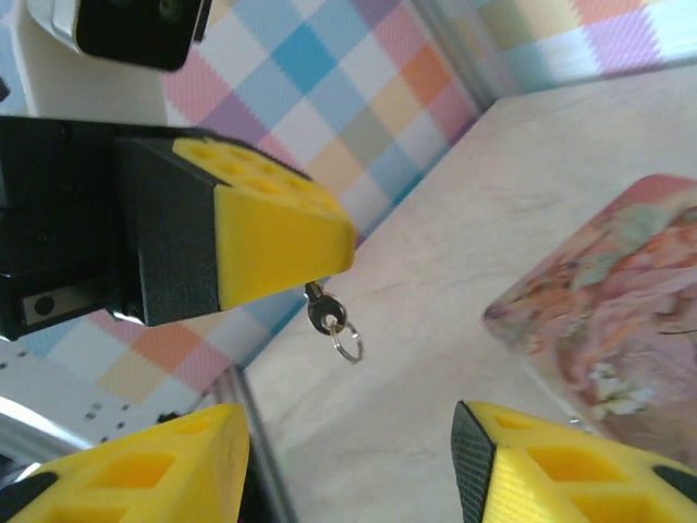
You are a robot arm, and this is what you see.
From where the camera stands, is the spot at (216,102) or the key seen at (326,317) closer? The key seen at (326,317)
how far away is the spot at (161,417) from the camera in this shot 45.9 cm
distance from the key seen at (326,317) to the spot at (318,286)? 1.3 cm
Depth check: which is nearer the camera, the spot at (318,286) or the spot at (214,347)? The spot at (318,286)
